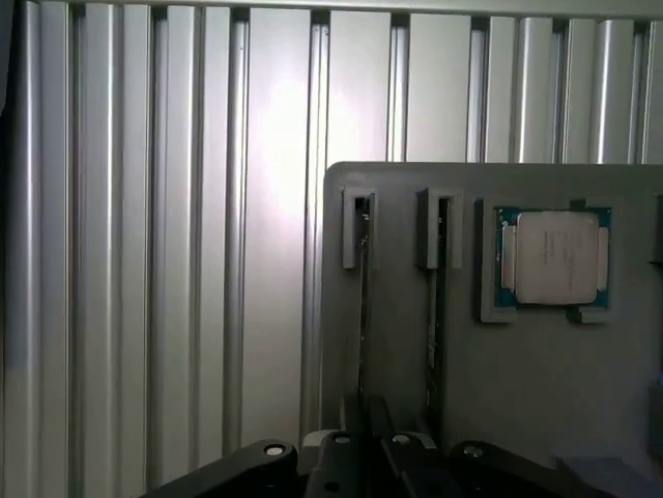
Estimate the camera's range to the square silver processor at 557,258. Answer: 0.185 m
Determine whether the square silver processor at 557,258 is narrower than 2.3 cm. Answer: no
